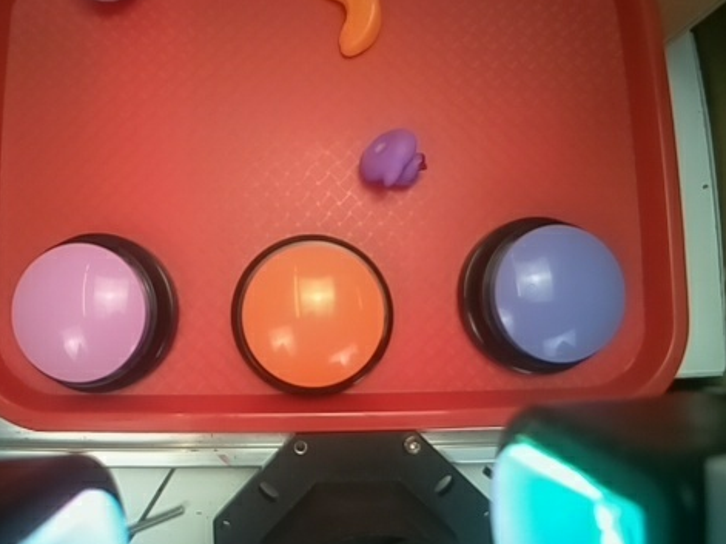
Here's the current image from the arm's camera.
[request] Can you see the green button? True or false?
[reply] false
[request] Give the depth of the surface at (563,301) relative to the camera. In mm, please. Number only.
[reply] 264
[request] Can you tell if the surface at (248,168) is closer to the camera than the pink button? True or false? It may not be in the frame, in which case answer not visible.
[reply] false
